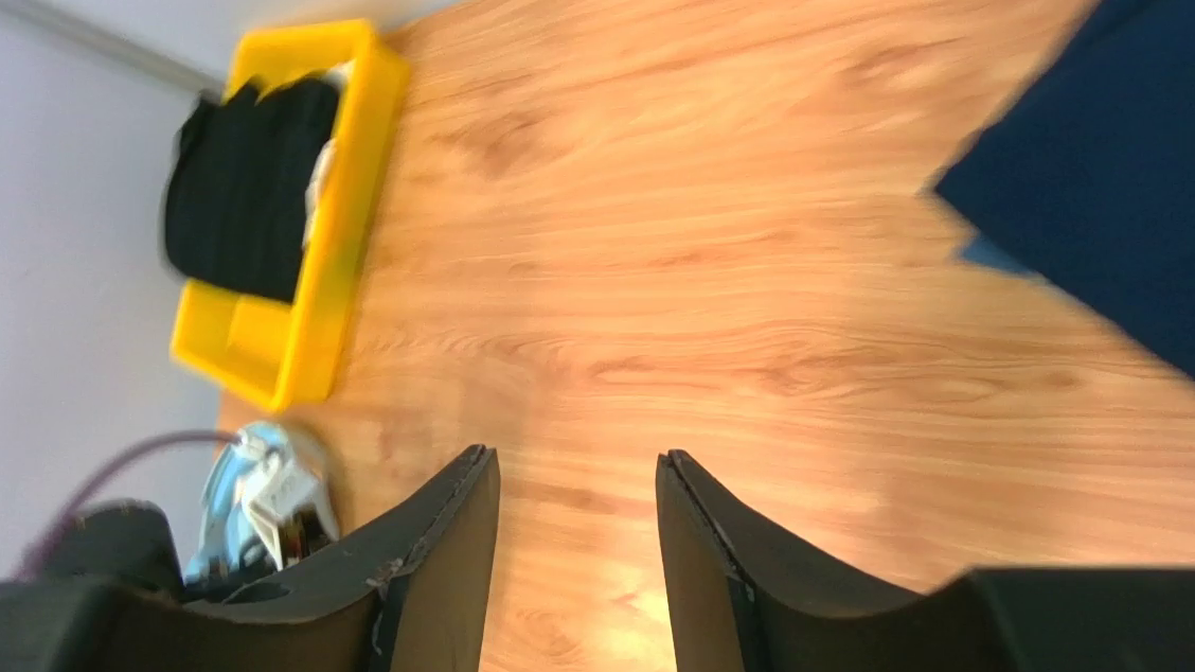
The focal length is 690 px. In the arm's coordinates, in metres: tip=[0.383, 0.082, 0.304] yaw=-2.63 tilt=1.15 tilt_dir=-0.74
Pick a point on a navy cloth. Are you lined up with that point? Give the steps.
Navy cloth: at (1109, 181)
Spot straight below the gripper: (877, 476)
Offset right in the image ≈ 0.117 m
Offset up in the image ≈ 0.123 m
Image right, in the arm's axes = (cos(yaw), sin(yaw)) = (cos(-2.63), sin(-2.63)) = (-0.872, -0.490)
Image up, in the arm's axes = (-sin(yaw), cos(yaw)) = (0.490, -0.872)
Move = offset right × image right + offset up × image up = 0.117 × (-0.872, -0.490) + 0.123 × (0.490, -0.872) = (-0.042, -0.165) m
Target = tip + move = (0.383, 0.082) + (-0.042, -0.165) = (0.341, -0.083) m
Distance to move = √((-0.042)² + (-0.165)²) = 0.170 m
Lined up (within 0.02 m)? 0.170 ≥ 0.02, so no
